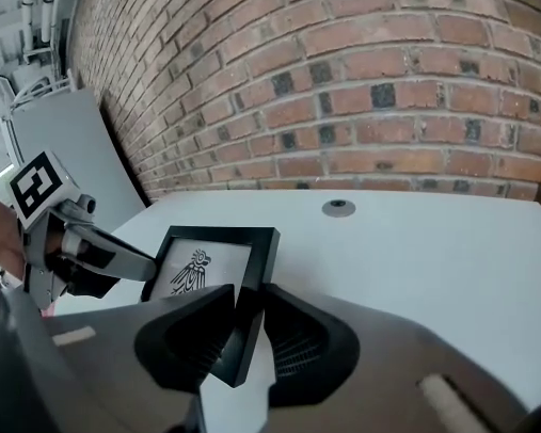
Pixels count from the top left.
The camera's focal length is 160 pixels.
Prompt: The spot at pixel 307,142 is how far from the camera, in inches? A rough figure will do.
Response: 13

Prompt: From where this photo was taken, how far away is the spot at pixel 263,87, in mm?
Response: 281

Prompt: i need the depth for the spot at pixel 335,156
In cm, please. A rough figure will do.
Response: 31

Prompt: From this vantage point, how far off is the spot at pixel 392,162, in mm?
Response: 267

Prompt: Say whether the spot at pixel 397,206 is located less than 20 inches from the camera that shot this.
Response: Yes.

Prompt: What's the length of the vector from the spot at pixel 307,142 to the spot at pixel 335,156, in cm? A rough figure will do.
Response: 6

